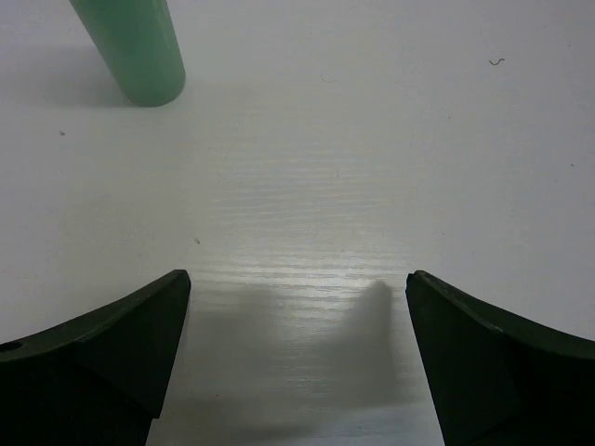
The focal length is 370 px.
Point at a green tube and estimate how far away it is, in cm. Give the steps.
Position in the image: (135, 47)
Endpoints: (104, 60), (171, 21)
Size in pixels = √((171 − 104)² + (60 − 21)²) = 78 px
True size ≈ 3.1 cm
Distance from the camera = focal length × true size / size in pixels = 370 × 3.1 / 78 = 14.7 cm
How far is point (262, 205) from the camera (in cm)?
16.1
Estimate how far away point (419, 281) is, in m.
0.136
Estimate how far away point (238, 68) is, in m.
0.174
